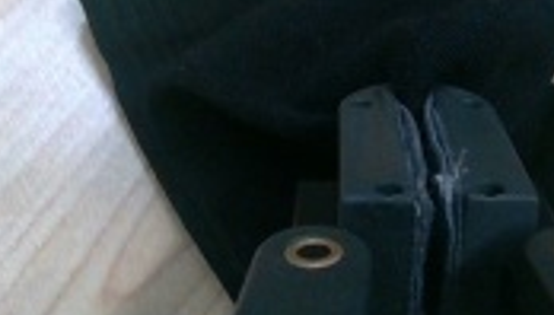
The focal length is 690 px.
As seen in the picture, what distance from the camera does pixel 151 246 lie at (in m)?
0.131

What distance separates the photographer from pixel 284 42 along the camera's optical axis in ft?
0.442

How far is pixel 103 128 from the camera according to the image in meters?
0.138

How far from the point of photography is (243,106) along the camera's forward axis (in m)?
0.123

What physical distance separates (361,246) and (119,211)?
7.1cm

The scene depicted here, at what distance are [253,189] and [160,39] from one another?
0.039 m

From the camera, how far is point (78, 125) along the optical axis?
13.9 cm

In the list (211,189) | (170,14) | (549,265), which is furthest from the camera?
(170,14)

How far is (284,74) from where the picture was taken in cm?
13.2

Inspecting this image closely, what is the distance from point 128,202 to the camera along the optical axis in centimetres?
13.4

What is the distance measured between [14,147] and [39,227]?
0.056ft

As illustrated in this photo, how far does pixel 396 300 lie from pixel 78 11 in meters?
0.099

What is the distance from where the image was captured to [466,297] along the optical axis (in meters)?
0.080

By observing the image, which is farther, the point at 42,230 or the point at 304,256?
the point at 42,230

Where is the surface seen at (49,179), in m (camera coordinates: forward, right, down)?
(0.134, -0.042, 0.004)

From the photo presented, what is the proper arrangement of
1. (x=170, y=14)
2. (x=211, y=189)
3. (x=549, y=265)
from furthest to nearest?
(x=170, y=14)
(x=211, y=189)
(x=549, y=265)

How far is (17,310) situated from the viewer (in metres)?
0.123

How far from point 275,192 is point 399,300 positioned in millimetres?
44

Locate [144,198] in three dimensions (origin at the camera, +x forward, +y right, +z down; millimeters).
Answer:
(133, -24, 8)

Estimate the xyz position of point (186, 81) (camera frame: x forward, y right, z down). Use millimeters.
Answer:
(125, -16, -14)

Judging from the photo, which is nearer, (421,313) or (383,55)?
(421,313)

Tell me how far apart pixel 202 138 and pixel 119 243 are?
25 mm

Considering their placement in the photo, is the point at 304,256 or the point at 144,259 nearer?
the point at 304,256
